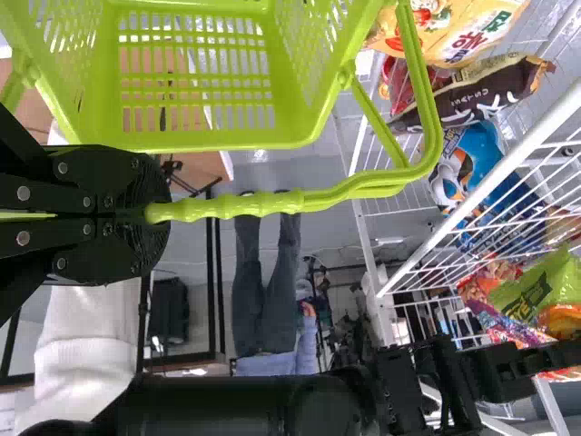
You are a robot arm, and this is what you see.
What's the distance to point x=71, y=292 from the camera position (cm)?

100.1cm.

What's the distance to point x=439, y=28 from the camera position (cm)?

39.3cm.

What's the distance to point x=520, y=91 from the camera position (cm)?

44.7cm.

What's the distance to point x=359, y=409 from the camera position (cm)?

34.9cm.

